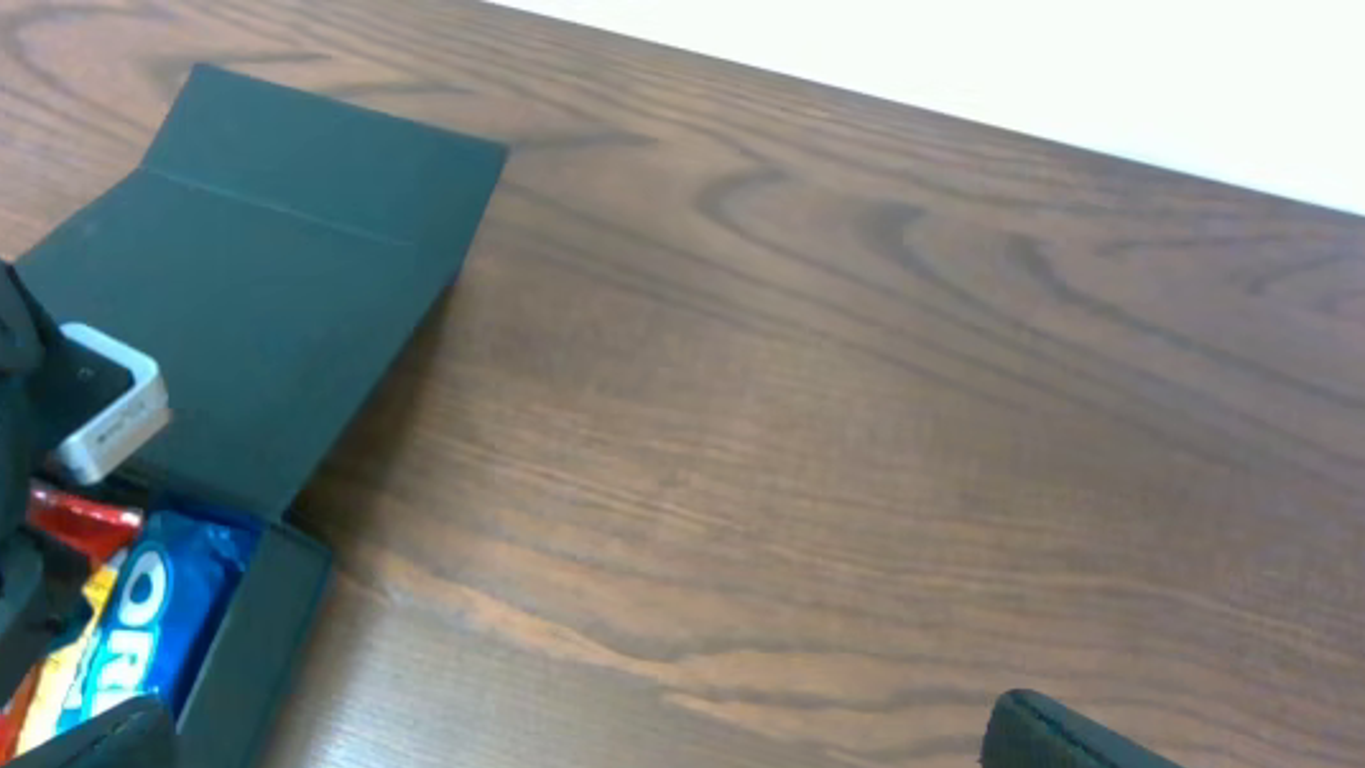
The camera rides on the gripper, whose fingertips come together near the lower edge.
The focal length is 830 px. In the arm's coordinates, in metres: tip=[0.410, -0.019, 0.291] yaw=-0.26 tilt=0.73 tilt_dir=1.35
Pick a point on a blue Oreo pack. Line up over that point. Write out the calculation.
Blue Oreo pack: pixel (187, 557)
Where the gripper would land: (596, 725)
Offset right in the image ≈ -0.163 m
Offset up in the image ≈ 0.063 m
Image right, in the arm's axes = (cos(yaw), sin(yaw)) = (cos(-0.26), sin(-0.26)) = (0.966, -0.257)
Image up, in the arm's axes = (-sin(yaw), cos(yaw)) = (0.257, 0.966)
Move = offset right × image right + offset up × image up = -0.163 × (0.966, -0.257) + 0.063 × (0.257, 0.966) = (-0.141, 0.103) m
Goal = tip + move = (0.410, -0.019) + (-0.141, 0.103) = (0.269, 0.084) m
Length of the move = √((-0.141)² + 0.103²) = 0.175 m
Lined up before the move (within 0.02 m)? 0.175 ≥ 0.02, so no
